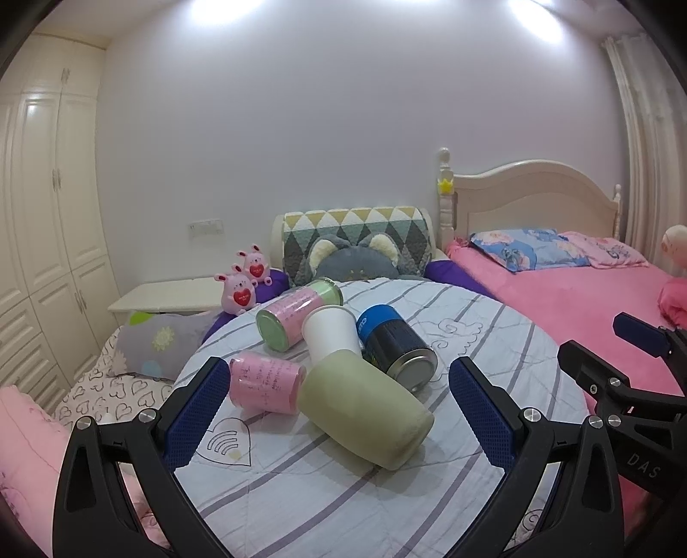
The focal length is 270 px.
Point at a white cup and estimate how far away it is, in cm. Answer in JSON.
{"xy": [331, 336], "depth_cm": 29.5}
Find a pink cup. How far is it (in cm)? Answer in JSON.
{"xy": [266, 386], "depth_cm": 23.2}
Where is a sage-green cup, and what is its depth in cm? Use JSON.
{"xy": [365, 411], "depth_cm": 18.4}
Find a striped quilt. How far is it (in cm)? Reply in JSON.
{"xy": [344, 494], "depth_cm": 16.3}
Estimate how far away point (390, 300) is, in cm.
48.8
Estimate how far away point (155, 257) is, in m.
1.393
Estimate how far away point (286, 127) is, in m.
1.119
